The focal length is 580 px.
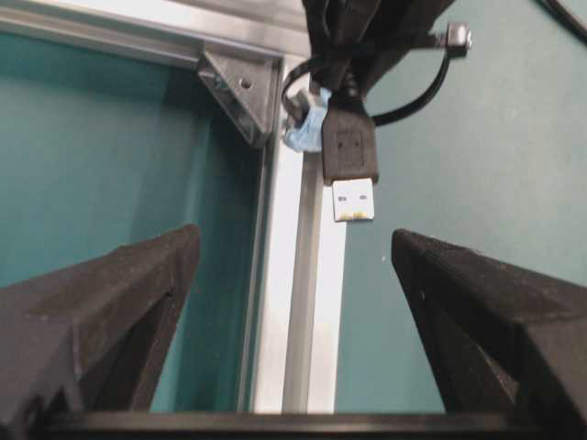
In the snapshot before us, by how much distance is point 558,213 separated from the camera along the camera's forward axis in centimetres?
27.5

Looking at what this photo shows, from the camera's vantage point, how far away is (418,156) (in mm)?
260

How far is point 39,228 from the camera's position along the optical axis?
0.686 ft

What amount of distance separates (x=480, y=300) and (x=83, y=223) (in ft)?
0.508

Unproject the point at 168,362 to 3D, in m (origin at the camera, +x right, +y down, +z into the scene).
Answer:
(-0.042, 0.053, 0.211)

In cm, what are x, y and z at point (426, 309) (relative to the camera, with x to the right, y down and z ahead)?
(3.5, 2.2, 14.1)

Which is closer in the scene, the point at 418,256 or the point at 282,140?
the point at 418,256

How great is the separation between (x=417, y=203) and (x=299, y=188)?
0.069 meters

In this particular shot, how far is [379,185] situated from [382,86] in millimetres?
46

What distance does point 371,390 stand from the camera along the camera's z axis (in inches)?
9.12

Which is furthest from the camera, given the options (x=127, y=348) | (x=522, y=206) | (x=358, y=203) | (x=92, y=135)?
(x=522, y=206)

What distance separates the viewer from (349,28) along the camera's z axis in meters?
0.156

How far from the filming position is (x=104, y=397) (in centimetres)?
12.7

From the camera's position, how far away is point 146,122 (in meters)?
0.229

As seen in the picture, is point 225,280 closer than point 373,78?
No

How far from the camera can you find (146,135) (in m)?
0.227

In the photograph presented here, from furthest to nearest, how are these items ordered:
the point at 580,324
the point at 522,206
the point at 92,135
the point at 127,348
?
the point at 522,206
the point at 92,135
the point at 127,348
the point at 580,324

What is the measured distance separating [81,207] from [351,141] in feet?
0.346

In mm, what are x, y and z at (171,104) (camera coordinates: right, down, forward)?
(-44, -45, 233)

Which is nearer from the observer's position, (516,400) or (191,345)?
(516,400)

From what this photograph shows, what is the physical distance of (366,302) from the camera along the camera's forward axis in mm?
238

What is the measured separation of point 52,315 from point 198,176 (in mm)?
135

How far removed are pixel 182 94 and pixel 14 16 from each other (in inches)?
2.63
